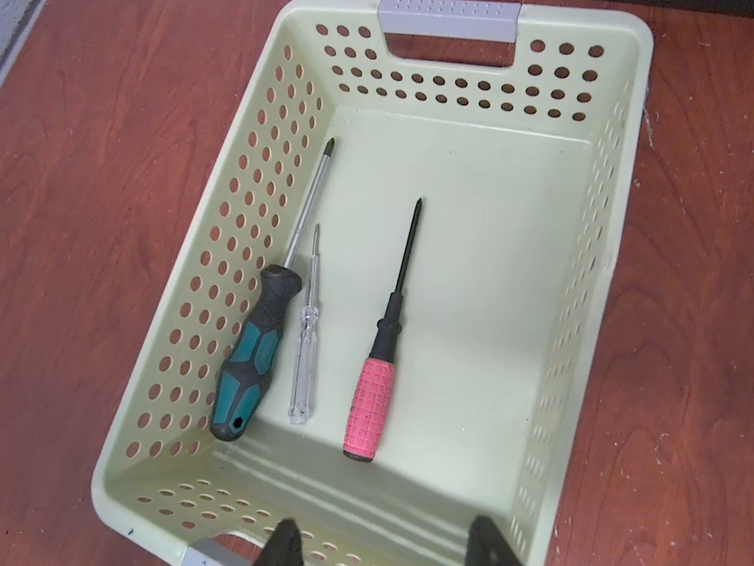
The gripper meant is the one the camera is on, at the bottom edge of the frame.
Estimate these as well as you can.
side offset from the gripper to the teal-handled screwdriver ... left 92 millimetres
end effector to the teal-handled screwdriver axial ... 161 millimetres
